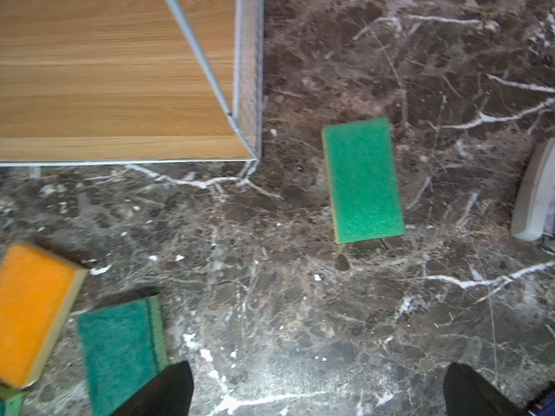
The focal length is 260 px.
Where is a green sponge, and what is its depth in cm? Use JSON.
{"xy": [362, 179], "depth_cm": 27.5}
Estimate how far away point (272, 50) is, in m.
0.305
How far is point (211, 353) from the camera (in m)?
0.279
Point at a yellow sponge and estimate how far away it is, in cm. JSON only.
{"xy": [35, 285], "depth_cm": 26.4}
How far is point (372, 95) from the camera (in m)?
0.302
